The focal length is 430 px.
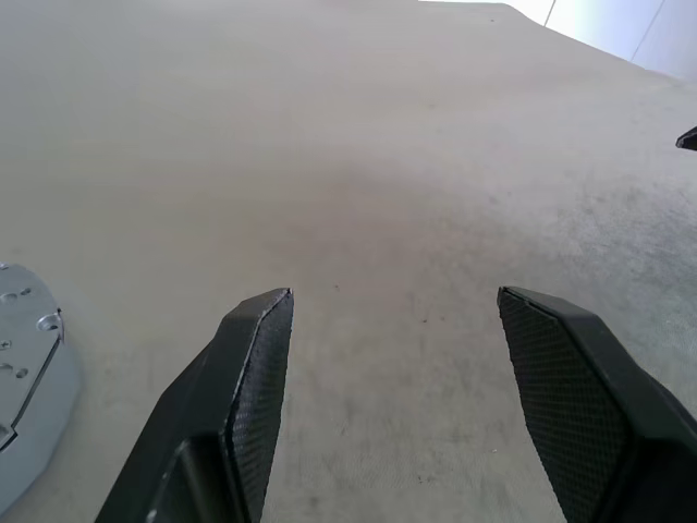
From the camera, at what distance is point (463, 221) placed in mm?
252

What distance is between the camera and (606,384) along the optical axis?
2.49 inches

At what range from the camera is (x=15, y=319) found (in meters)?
0.147

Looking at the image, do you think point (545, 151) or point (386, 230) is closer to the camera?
point (386, 230)

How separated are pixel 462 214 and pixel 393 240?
0.182 ft

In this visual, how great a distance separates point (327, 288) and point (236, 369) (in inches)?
5.13

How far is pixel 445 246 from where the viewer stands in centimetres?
23.3

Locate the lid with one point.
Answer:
(27, 381)

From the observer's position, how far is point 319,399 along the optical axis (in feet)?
0.509

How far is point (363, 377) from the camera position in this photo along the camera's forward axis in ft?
0.539

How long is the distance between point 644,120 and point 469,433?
0.400 meters

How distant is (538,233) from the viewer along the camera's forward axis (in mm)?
255

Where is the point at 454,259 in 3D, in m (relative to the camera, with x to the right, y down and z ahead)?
(0.056, -0.003, 0.226)

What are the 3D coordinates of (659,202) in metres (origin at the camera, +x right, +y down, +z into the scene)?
(0.215, -0.044, 0.293)

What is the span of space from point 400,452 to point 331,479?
0.025 m

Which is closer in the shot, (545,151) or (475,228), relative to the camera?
(475,228)

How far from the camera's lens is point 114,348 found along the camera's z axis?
0.158m

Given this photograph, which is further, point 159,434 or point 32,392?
point 32,392
